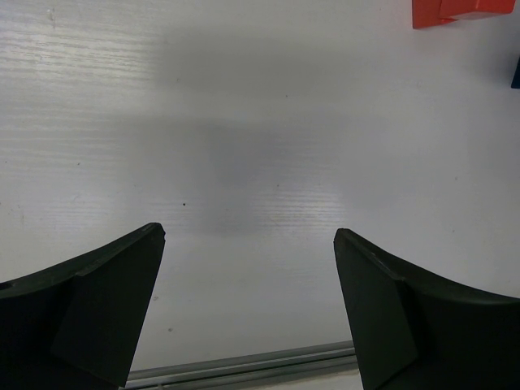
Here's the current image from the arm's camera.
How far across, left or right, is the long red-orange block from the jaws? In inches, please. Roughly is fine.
right 5
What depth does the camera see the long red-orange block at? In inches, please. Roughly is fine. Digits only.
9
